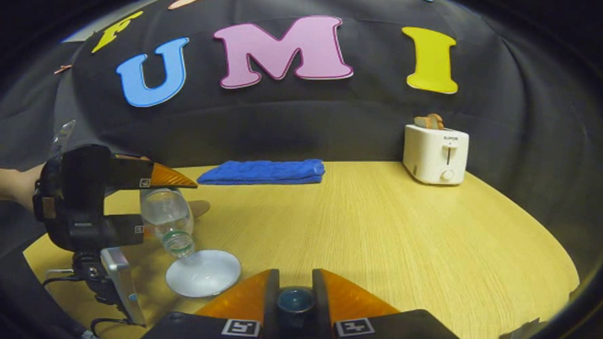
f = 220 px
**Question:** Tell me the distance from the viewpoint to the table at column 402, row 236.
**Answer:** 31.3 centimeters

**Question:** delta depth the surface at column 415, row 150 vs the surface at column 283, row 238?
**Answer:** 20.1 centimeters

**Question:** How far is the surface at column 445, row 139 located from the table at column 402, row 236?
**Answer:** 30.0 centimeters

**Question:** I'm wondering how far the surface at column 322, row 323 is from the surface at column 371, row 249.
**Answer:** 25.3 centimeters

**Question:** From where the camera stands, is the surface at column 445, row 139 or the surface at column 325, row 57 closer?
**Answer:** the surface at column 445, row 139

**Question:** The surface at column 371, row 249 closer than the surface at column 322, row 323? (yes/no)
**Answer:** no

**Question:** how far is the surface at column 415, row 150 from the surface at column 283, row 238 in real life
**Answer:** 44.3 centimeters

